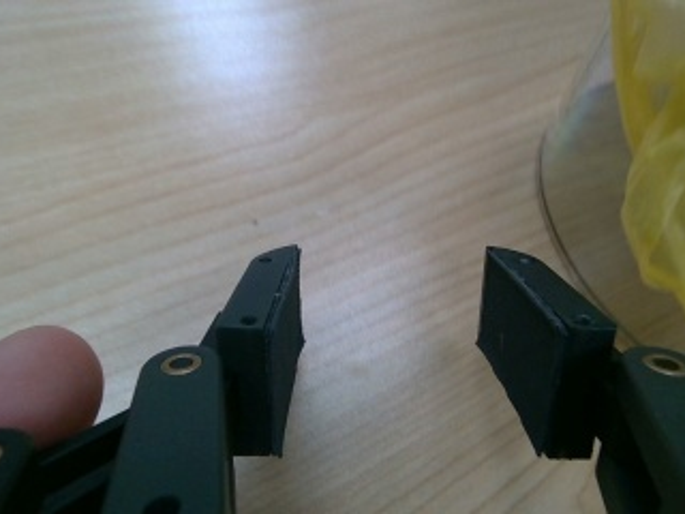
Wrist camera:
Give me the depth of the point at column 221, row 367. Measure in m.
0.068 metres
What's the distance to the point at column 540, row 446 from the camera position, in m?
0.076 metres
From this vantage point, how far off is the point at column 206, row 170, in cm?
15.0 centimetres
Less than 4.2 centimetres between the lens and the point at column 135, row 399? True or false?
false
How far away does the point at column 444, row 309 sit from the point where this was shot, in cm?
13.3 centimetres
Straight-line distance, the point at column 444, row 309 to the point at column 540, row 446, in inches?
2.3 inches
